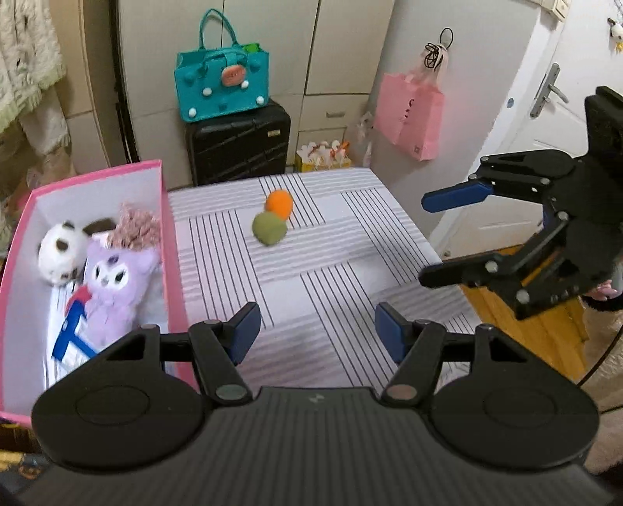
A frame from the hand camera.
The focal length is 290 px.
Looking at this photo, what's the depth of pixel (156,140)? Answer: 92.2 centimeters
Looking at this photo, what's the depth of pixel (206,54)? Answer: 72.7 centimeters
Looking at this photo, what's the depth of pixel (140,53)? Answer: 65.2 centimeters
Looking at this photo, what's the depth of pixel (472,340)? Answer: 8.5 centimeters
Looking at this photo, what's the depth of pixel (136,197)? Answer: 31.9 centimeters
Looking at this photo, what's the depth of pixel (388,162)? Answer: 119.5 centimeters
